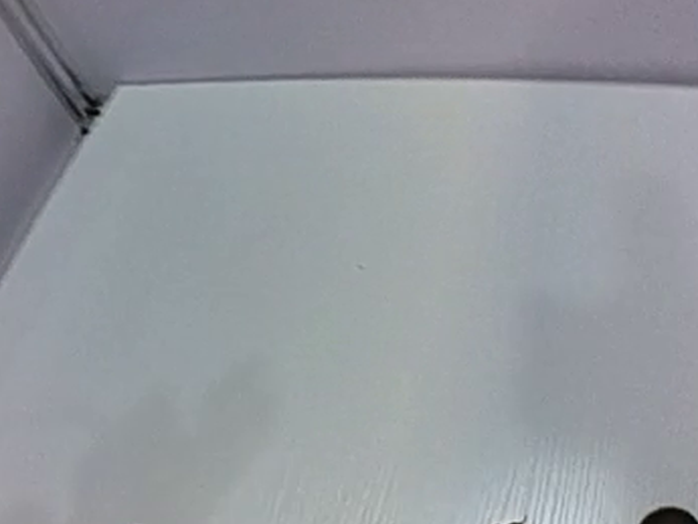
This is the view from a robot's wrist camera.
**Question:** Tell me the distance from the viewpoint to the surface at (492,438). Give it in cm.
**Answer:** 41.8

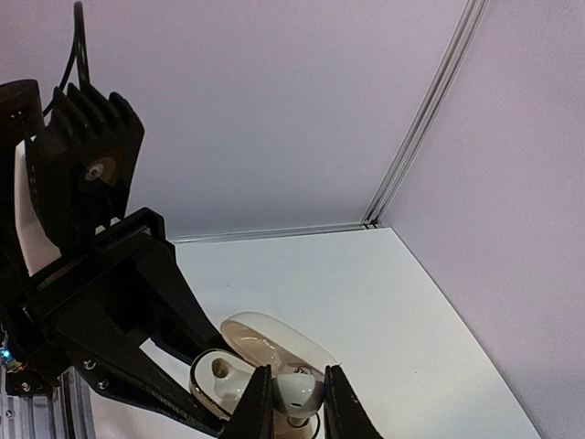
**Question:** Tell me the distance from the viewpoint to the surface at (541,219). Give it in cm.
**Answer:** 44.1

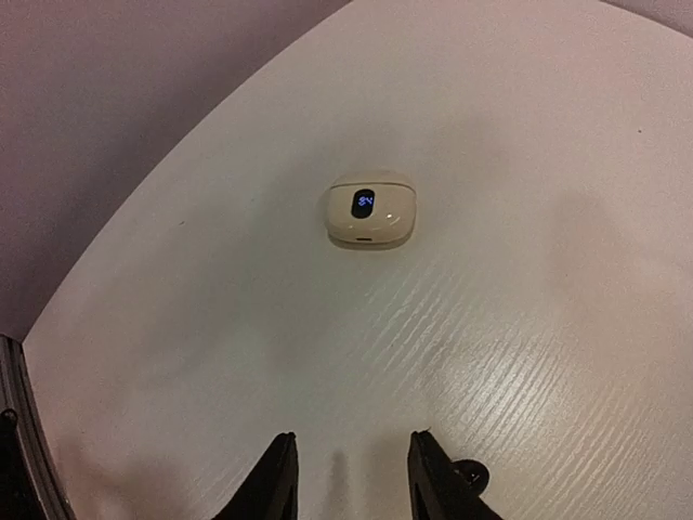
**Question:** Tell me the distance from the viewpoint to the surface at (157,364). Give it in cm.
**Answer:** 22.6

